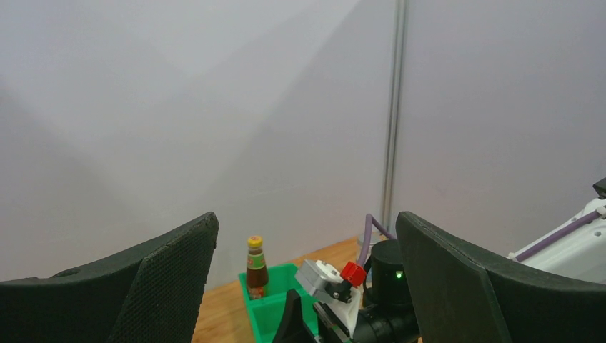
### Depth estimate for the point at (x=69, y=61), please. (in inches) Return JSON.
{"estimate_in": 21.5}

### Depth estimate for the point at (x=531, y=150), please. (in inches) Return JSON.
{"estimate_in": 29.5}

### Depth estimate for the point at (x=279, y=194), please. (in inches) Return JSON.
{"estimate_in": 34.5}

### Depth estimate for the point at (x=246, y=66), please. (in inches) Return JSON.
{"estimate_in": 28.9}

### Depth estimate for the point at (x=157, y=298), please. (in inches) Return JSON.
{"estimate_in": 3.4}

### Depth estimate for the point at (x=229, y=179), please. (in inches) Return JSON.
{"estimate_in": 30.5}

